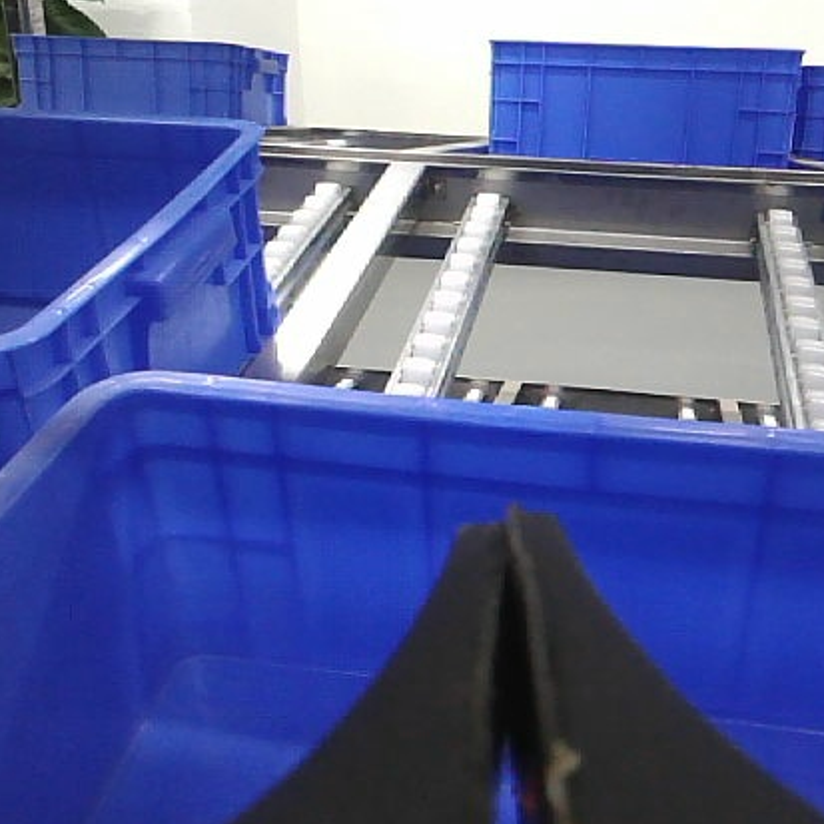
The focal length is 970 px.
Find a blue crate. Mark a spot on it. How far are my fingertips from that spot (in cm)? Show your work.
Where the fingertips would meet: at (508, 593), depth ≈ 11.7 cm
Blue crate: at (571, 100), depth ≈ 121.1 cm
Ahead = object depth - fingertip depth = 121.1 - 11.7 = 109.4 cm
Right of the fingertips ≈ 8.4 cm
Down from the fingertips ≈ -31.3 cm
Straight-line distance = √(ahead² + right² + down²) = √(109.4² + 8.4² + (-31.3)²) = 114.1 cm
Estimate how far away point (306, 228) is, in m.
0.901
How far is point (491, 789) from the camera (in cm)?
6.7
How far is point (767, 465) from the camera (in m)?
0.367
